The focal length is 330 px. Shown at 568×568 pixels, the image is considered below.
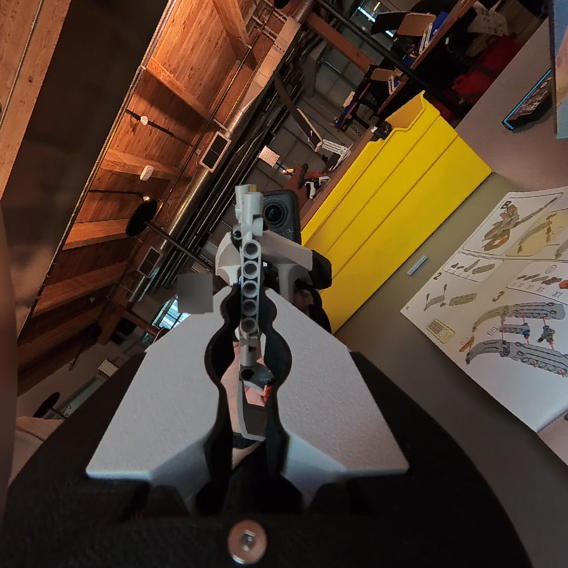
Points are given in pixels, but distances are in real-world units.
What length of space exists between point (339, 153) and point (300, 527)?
2.170 metres

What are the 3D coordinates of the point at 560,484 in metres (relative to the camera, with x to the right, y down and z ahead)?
(0.096, 0.072, 0.119)

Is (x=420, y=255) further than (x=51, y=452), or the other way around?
(x=420, y=255)

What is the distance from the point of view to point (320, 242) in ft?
1.226

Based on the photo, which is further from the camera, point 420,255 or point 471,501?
point 420,255

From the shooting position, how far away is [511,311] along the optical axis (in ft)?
0.572

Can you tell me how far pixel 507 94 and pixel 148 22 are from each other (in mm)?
2966

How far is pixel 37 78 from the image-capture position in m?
2.522

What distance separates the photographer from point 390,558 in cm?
4.6

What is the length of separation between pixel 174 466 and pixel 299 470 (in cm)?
2.6

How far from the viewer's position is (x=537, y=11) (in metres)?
2.395

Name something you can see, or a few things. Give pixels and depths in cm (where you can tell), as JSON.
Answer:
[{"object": "yellow bin", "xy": [391, 219], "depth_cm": 36.5}, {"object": "table", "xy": [391, 367]}, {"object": "light grey holed beam", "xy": [250, 282], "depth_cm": 13.4}]

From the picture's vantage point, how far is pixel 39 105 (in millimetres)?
2611

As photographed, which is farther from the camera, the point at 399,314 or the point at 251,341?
the point at 399,314

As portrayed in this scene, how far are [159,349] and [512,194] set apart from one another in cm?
30.1

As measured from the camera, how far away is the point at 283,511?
9.64 inches

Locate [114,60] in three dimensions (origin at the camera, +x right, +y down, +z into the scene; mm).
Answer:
(-1324, -1696, 2572)

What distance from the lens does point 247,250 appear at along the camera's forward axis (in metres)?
0.137
